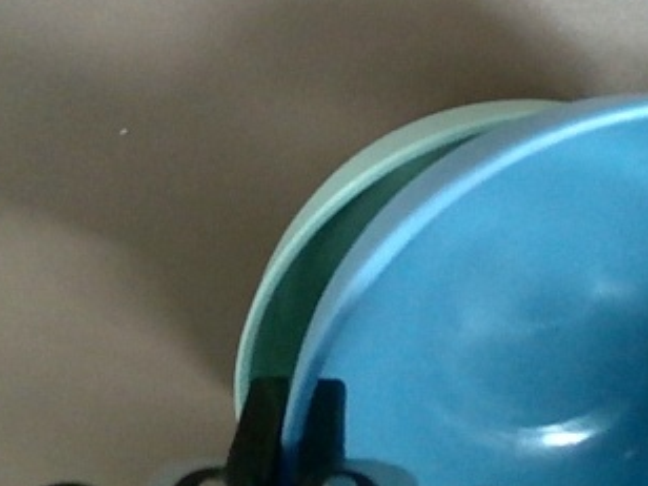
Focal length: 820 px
Q1. What's the camera's distance to the green bowl at (x=318, y=247)? No need to be exact. Say it as you would aloud.
A1. Eighteen centimetres.

